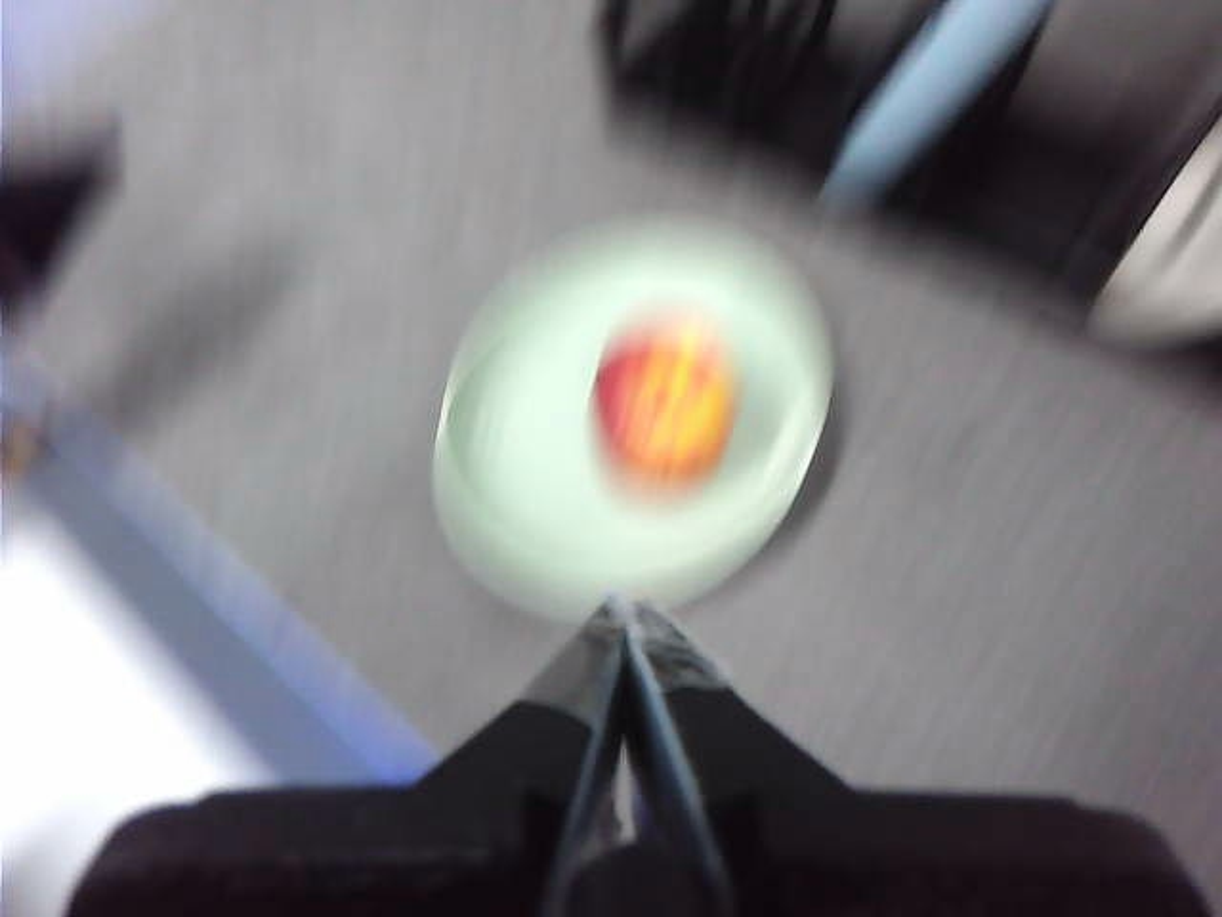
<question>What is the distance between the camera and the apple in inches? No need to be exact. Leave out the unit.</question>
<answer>15</answer>
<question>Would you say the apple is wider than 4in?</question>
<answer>no</answer>
